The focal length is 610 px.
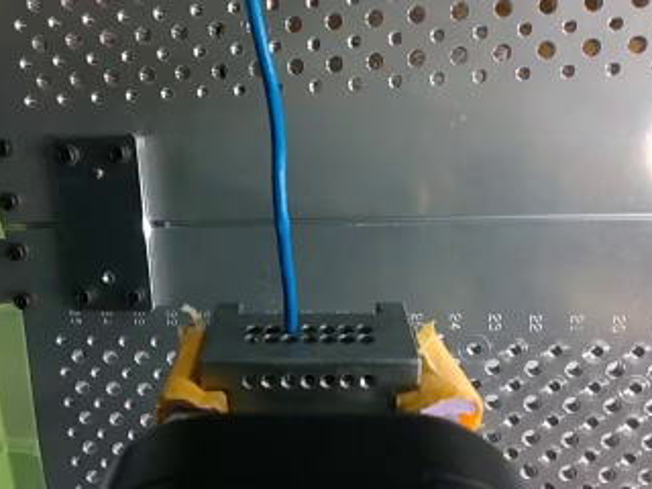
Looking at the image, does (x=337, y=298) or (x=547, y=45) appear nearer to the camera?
(x=547, y=45)

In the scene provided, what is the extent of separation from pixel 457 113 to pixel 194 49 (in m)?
0.138

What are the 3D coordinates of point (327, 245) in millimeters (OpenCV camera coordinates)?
(1, 1, 330)

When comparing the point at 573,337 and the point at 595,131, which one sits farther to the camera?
the point at 573,337

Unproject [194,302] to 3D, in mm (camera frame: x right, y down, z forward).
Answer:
(-75, 33, 346)

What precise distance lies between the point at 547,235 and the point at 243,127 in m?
0.165

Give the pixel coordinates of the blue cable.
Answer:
(278, 184)

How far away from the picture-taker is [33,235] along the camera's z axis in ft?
1.151

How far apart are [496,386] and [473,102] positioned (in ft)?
0.488

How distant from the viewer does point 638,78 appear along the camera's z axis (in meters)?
0.295

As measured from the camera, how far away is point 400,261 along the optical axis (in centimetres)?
32.7

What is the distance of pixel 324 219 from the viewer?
327 mm

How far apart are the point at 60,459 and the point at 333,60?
0.293 metres

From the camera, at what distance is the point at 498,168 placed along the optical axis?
1.020ft

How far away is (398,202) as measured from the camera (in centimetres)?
32.1

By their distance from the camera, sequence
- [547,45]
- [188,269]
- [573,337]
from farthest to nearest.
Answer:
[188,269] > [573,337] > [547,45]

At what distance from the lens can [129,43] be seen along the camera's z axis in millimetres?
322

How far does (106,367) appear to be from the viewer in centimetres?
36.1
